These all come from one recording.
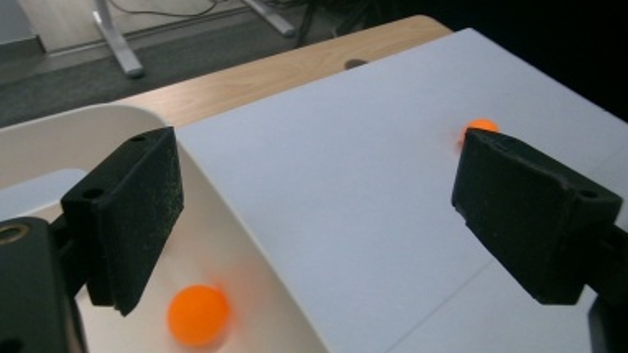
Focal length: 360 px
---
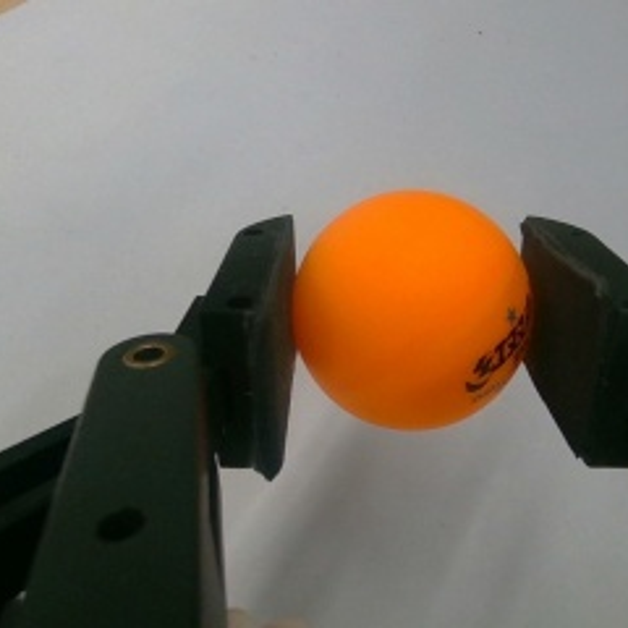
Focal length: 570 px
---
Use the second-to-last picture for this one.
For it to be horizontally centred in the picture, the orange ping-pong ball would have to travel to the right.
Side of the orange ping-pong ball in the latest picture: right.
